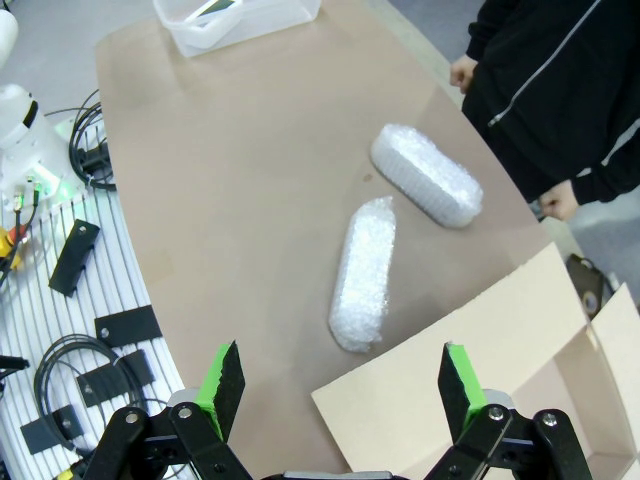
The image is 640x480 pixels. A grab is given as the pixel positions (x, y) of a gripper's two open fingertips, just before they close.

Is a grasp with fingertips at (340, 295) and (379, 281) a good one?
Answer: No

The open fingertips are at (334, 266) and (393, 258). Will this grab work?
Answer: Yes

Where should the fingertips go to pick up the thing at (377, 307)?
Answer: [[329, 265], [396, 281]]

